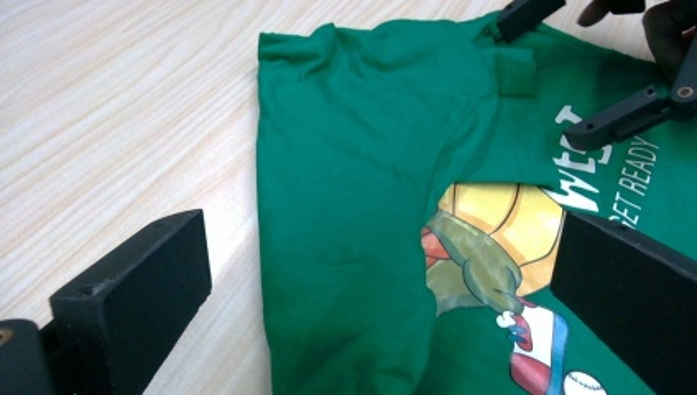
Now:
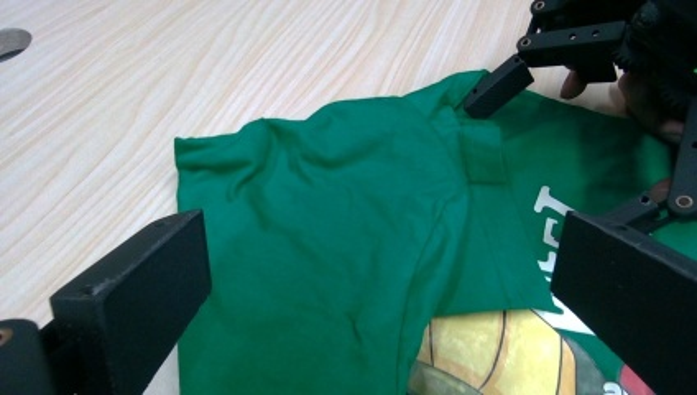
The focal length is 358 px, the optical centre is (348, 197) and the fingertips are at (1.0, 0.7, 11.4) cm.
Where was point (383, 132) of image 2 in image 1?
[432, 44]
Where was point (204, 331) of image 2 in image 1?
[278, 161]
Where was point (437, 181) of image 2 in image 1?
[472, 84]
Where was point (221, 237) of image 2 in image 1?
[293, 103]
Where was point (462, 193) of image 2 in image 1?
[493, 95]
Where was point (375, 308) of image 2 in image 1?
[412, 163]
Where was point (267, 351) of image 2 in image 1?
[325, 177]
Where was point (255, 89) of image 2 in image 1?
[322, 14]
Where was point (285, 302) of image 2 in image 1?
[341, 149]
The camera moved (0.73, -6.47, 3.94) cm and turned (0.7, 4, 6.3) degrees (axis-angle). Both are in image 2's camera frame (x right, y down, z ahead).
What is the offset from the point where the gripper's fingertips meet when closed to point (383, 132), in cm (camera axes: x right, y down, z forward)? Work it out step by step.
In image 1: (432, 44)
Lens distortion: small
Without the rotation = (432, 44) rotated by (-0.7, -4, -6.3) degrees = (389, 44)
Disparity in y = 44 - 132 = -88 px
Pixels from centre = 44 - 197 = -153 px
Depth = (focal length * move down - pixels from centre * move ahead) / disparity = (358 * (-6.47) - (-153) * 3.94) / (-88) = (-2316.26 - (-602.82)) / (-88) = -1713.44 / (-88) = 19.5 cm
Right of the camera = (x - centre x) * depth / focal length = (383 - 348) * 19.5 / 358 = 1.9 cm
Down from the camera = (y - centre y) * depth / focal length = (132 - 197) * 19.5 / 358 = -3.5 cm
From the fingertips = (right, down, depth) - fingertips = (1.9, -3.5, 19.5) - (1.0, 0.7, 11.4) = (0.9, -4.2, 8.1) cm
Between the fingers? no
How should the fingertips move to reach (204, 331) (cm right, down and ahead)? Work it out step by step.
In image 1: (278, 161)
Lens distortion: small
Without the rotation = (278, 161) rotated by (-0.7, -4, -6.3) degrees = (248, 174)
Disparity in y = 174 - 331 = -157 px
Pixels from centre = 174 - 197 = -23 px
Depth = (focal length * move down - pixels from centre * move ahead) / disparity = (358 * (-6.47) - (-23) * 3.94) / (-157) = (-2316.26 - (-90.62)) / (-157) = -2225.64 / (-157) = 14.2 cm
Right of the camera = (x - centre x) * depth / focal length = (204 - 348) * 14.2 / 358 = -5.7 cm
Down from the camera = (y - centre y) * depth / focal length = (331 - 197) * 14.2 / 358 = 5.3 cm
From the fingertips = (right, down, depth) - fingertips = (-5.7, 5.3, 14.2) - (1.0, 0.7, 11.4) = (-6.7, 4.6, 2.8) cm
Between the fingers? no
